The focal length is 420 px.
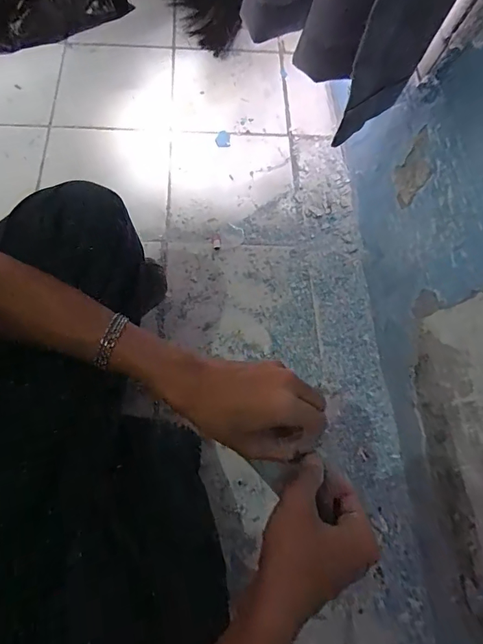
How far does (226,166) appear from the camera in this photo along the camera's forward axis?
2.166 feet

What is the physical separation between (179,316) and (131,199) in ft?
0.676

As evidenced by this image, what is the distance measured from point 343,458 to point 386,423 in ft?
0.224

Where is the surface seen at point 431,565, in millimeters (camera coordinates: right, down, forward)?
(184, 235, 508)

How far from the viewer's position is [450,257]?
43.2 centimetres

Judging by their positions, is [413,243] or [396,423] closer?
[413,243]

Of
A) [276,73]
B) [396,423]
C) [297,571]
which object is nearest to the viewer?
[297,571]

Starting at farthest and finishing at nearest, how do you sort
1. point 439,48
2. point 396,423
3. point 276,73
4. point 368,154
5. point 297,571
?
point 276,73 → point 368,154 → point 396,423 → point 439,48 → point 297,571

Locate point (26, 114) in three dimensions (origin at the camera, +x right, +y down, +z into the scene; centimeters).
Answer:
(-35.8, -34.6, 61.6)

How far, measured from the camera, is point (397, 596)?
1.643ft

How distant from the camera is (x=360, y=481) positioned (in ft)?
1.738

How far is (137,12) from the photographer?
722 mm

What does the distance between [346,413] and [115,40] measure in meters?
0.736

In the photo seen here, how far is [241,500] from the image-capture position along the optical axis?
50.7 cm

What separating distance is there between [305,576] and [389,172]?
1.468 ft

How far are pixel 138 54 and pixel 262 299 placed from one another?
1.726 feet

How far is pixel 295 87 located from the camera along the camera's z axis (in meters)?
0.720

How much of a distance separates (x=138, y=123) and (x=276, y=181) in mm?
253

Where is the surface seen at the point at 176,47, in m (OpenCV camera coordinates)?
(-0.123, -0.523, 0.717)

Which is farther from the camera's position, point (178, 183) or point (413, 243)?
point (178, 183)

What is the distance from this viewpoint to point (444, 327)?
0.463 m

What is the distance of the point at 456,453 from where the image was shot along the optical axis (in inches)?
17.87

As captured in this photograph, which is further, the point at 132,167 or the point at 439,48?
the point at 132,167
